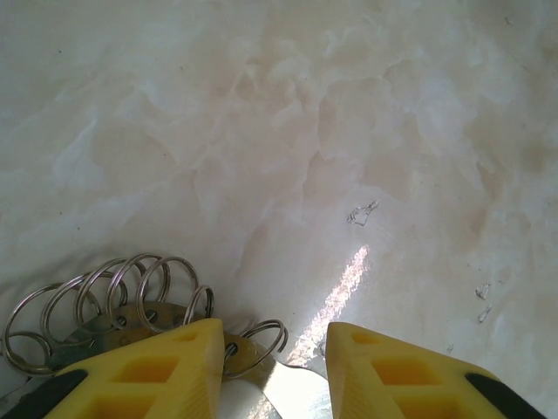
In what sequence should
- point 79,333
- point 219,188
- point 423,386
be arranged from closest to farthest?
point 423,386 → point 79,333 → point 219,188

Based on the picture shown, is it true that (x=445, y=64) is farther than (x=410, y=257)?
Yes

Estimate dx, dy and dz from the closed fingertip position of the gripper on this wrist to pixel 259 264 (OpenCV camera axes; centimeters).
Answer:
(-0.6, -1.6, 2.8)

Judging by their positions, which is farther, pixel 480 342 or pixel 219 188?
pixel 480 342

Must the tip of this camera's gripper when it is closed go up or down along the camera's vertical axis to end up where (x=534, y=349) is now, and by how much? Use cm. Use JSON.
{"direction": "down", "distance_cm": 3.1}

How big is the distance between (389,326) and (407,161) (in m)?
0.071

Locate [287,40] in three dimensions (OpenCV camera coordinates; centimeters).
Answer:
(0.6, -6.9, 13.8)

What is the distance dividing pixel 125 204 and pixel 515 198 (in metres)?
0.182

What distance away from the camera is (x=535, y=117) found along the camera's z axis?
0.612ft

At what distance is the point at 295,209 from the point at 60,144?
0.080 m

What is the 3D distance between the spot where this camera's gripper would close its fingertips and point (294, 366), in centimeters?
3.4

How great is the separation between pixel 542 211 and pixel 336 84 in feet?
0.430

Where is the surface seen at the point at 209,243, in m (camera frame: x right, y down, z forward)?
(-0.022, 0.011, 0.117)

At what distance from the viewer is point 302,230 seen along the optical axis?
0.424 feet

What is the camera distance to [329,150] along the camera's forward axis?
138 millimetres

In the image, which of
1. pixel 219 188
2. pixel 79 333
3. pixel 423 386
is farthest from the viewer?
pixel 219 188

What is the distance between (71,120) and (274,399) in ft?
0.371

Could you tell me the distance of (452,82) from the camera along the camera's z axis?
168 millimetres

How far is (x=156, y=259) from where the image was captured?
11.0cm

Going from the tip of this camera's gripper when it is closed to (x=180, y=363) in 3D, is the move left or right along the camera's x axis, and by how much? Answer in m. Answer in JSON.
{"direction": "left", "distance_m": 0.020}

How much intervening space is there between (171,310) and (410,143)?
0.396 ft

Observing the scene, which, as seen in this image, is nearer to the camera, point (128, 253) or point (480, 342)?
point (128, 253)

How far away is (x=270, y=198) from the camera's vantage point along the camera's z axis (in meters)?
0.127

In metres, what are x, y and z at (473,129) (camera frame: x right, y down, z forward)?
(0.100, -0.041, 0.169)

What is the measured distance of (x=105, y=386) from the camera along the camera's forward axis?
0.060 metres

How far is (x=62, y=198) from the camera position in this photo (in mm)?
103

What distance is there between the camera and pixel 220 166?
0.399 ft
